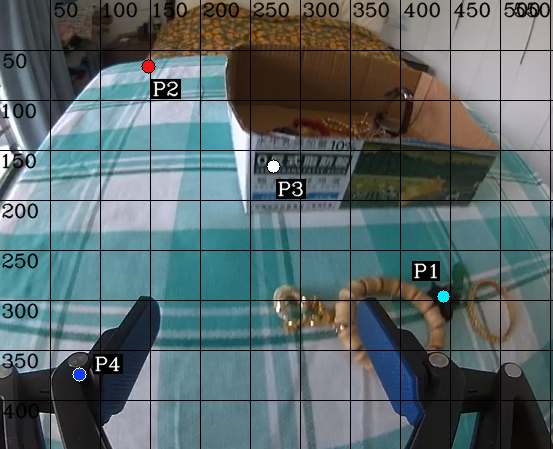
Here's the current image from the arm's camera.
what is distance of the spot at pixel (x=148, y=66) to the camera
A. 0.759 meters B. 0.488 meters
B
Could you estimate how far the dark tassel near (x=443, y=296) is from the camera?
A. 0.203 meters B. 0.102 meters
A
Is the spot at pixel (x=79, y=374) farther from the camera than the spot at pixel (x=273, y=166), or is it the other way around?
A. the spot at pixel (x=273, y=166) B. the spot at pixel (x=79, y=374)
A
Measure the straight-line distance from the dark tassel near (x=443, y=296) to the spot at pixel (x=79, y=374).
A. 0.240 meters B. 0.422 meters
A
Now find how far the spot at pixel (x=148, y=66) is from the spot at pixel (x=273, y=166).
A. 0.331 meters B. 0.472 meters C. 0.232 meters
B
